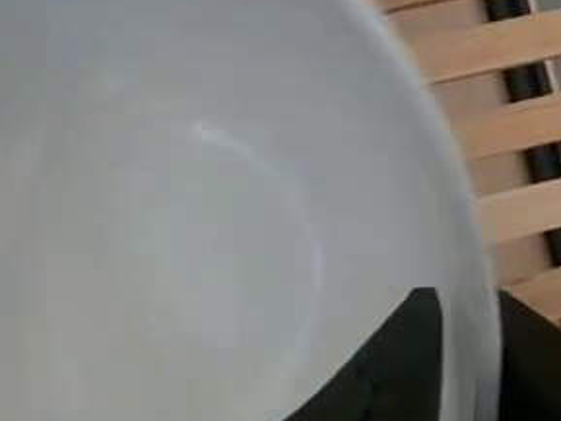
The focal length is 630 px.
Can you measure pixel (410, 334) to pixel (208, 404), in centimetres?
7.6

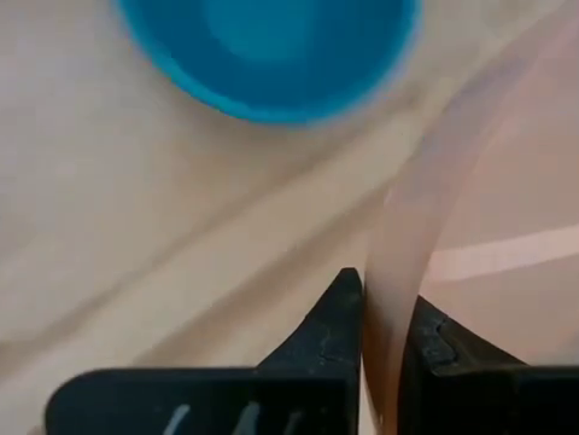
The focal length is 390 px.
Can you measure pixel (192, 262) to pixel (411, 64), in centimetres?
20.6

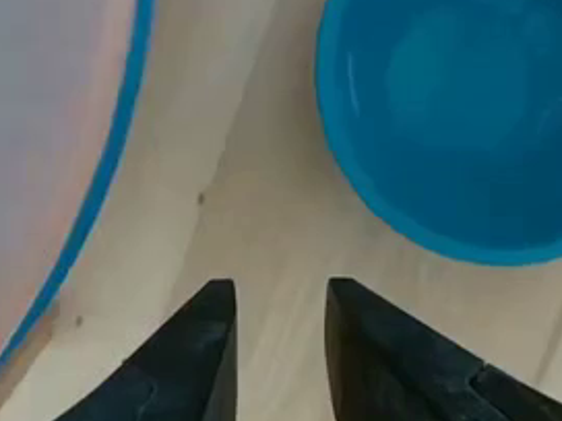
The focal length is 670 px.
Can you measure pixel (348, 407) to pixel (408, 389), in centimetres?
2.4

